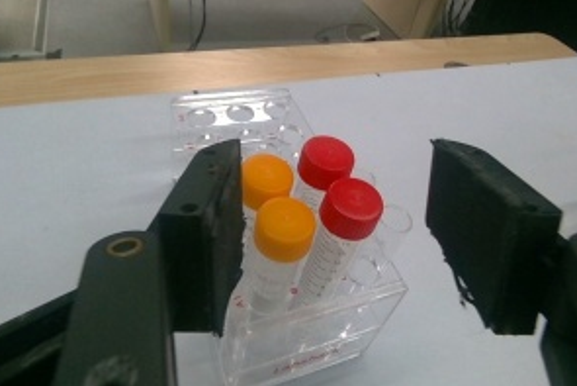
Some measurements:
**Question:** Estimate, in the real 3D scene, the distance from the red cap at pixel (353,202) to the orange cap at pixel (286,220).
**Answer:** 24 millimetres.

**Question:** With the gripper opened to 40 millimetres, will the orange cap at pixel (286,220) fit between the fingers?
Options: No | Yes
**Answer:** Yes

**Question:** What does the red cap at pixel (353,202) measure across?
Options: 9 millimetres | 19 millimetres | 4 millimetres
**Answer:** 19 millimetres

